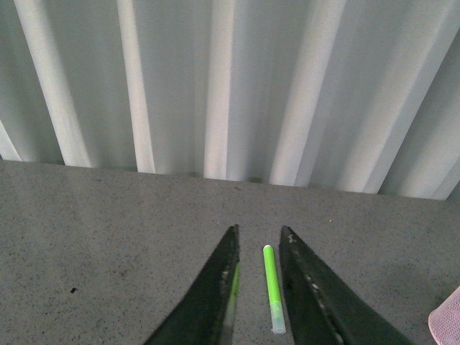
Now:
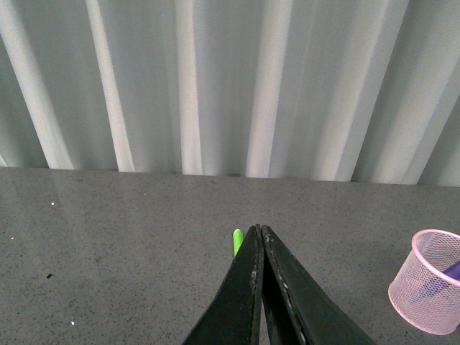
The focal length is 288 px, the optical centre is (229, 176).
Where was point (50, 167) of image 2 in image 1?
[67, 164]
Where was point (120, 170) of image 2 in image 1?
[139, 171]
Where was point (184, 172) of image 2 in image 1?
[206, 176]
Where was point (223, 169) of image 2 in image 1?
[247, 175]
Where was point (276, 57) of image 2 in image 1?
[317, 63]
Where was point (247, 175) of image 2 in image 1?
[271, 183]
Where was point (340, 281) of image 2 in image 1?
[377, 308]
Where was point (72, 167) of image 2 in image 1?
[90, 165]
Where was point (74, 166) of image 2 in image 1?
[91, 164]
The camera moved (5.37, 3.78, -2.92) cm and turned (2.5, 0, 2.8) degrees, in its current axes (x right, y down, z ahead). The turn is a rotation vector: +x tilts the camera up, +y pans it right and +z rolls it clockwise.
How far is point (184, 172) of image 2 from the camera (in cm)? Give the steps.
In image 1: (206, 176)
Lens distortion: small
Without the rotation = (206, 176) rotated by (-2.5, 0, -2.8) degrees = (206, 190)
Shift in x = 206 - 184 = 22 px
Pixels from centre = 206 - 229 = -23 px
Depth = (focal length × move right - pixels from centre × move ahead) / shift = (288 × 5.37 - (-23) × (-2.92)) / 22 = (1546.56 - 67.16) / 22 = 1479.4 / 22 = 67.2 cm
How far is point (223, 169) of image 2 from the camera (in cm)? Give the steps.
In image 1: (247, 175)
Lens distortion: small
Without the rotation = (247, 175) rotated by (-2.5, 0, -2.8) degrees = (247, 187)
Shift in x = 247 - 223 = 24 px
Pixels from centre = 247 - 229 = 18 px
Depth = (focal length × move right - pixels from centre × move ahead) / shift = (288 × 5.37 - 18 × (-2.92)) / 24 = (1546.56 - (-52.56)) / 24 = 1599.12 / 24 = 66.6 cm
